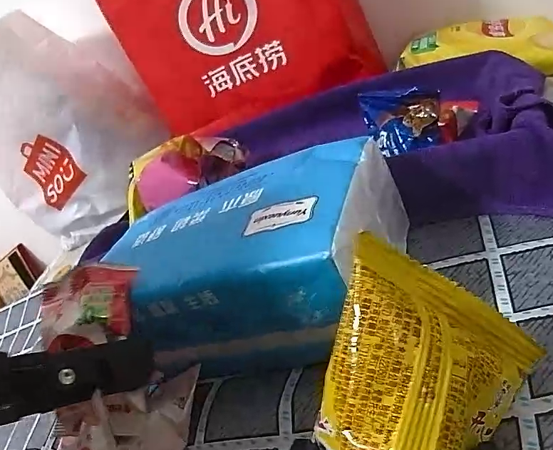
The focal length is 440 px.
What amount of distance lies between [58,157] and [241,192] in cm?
41.4

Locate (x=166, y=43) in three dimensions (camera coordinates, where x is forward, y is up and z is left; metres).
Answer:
(0.433, 0.195, 0.125)

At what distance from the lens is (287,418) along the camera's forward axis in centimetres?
15.1

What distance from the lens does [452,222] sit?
0.657ft

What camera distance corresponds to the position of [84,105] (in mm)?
470

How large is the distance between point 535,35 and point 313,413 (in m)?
0.39

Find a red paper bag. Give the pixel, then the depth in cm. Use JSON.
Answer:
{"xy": [239, 13], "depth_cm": 39.6}

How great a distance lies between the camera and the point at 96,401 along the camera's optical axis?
0.14m

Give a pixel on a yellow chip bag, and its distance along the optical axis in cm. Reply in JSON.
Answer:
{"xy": [502, 41], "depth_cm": 34.8}

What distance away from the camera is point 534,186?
6.77 inches

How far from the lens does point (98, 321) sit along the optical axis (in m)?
0.16

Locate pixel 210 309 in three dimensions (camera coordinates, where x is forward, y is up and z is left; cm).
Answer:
(15.8, -3.0, 2.5)

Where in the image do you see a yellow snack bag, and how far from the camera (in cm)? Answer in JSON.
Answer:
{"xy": [417, 384], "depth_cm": 8.7}

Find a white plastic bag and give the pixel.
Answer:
(39,141)

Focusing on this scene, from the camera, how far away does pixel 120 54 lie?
547mm

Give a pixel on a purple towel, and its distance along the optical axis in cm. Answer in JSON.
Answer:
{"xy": [502, 170], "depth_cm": 17.8}

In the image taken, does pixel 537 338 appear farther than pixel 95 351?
No

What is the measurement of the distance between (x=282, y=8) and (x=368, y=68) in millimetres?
103

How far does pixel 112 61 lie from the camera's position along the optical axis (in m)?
0.53

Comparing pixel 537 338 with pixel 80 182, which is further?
pixel 80 182

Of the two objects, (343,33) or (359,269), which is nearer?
(359,269)

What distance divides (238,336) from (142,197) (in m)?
0.15

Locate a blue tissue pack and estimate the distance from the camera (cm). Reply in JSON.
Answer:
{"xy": [246, 269], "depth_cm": 14.4}
